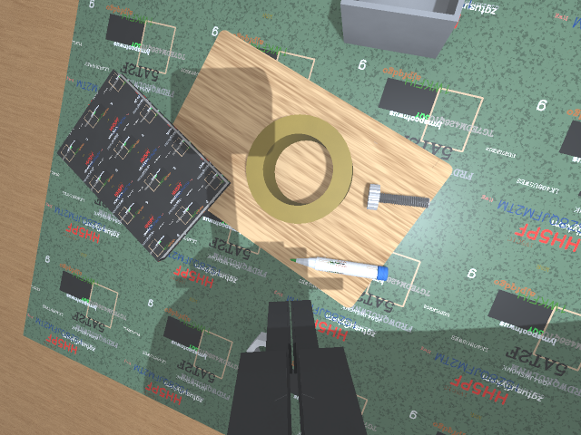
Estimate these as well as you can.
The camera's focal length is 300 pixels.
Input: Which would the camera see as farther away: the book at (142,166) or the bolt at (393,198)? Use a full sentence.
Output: Of the book at (142,166) and the bolt at (393,198), the one sitting further away is the book.
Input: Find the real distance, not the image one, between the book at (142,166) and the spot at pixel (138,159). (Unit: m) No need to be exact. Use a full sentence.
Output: A string stretched from the book at (142,166) to the spot at pixel (138,159) would measure 0.01 m.
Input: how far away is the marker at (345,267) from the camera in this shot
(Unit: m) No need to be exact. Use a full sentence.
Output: From the lens, the marker at (345,267) is about 0.35 m away.
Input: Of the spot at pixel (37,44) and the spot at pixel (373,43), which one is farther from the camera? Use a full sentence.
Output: Given the spot at pixel (373,43) and the spot at pixel (37,44), the farther one from the lens is the spot at pixel (37,44).
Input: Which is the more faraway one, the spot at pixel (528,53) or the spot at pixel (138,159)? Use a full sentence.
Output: Of the two, the spot at pixel (528,53) and the spot at pixel (138,159), the farther is the spot at pixel (138,159).
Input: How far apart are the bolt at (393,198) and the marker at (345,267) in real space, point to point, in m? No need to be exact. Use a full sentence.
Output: distance from the bolt at (393,198) to the marker at (345,267) is roughly 0.10 m
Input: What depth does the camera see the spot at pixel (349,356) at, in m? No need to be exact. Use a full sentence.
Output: The distance between the camera and the spot at pixel (349,356) comes out to 0.38 m.
